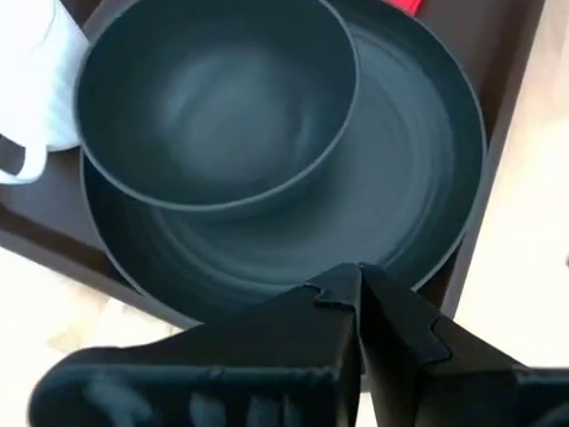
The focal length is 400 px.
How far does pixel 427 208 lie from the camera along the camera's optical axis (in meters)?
0.244

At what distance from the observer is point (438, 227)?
23.0cm

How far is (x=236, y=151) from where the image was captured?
0.835 ft

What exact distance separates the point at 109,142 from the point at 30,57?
6.3 cm

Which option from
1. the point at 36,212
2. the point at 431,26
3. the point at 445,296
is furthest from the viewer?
the point at 431,26

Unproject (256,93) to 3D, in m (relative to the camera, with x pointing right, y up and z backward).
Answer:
(-0.018, 0.078, -0.262)

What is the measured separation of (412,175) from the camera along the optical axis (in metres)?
0.265

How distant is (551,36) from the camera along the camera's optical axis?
0.989 ft

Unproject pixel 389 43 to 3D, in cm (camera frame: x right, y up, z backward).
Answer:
(7.7, 12.4, -28.8)

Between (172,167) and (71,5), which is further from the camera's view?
(71,5)

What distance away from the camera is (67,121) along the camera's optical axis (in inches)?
10.61

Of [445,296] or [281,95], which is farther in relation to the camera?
[281,95]

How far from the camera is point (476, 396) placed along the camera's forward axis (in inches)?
1.69

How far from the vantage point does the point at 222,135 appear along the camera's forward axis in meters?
0.258

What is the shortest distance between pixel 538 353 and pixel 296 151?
0.618 feet

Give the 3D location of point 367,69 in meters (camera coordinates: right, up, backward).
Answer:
(0.062, 0.107, -0.295)

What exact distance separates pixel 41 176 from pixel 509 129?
32.1 centimetres

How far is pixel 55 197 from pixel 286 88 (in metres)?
0.173

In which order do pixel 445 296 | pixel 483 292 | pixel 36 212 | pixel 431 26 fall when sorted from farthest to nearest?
1. pixel 431 26
2. pixel 36 212
3. pixel 483 292
4. pixel 445 296

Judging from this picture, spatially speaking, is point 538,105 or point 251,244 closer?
point 251,244

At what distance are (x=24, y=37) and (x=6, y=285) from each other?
0.496 feet

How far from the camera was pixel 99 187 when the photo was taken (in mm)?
247

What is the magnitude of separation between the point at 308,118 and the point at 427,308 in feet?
0.622
